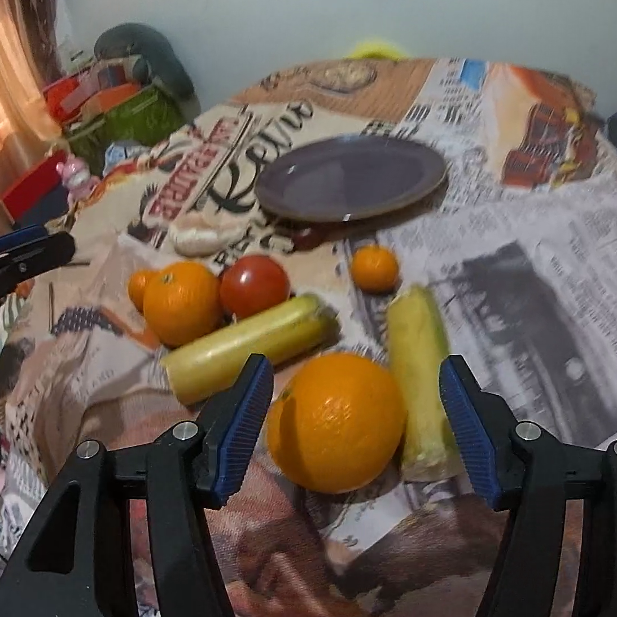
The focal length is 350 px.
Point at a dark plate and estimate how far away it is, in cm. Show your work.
Position in the image: (343, 178)
Opposite edges: (255, 191), (444, 164)
Span in pixels = √((444 − 255)² + (191 − 164)²) = 191 px
Physical span ≈ 18.7 cm
Depth = focal length × physical span / span in pixels = 350 × 18.7 / 191 = 34.3 cm
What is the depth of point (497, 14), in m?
0.934
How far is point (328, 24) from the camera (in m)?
1.102
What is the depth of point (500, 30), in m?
0.975
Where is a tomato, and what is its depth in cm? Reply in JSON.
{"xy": [256, 282], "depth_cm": 21.6}
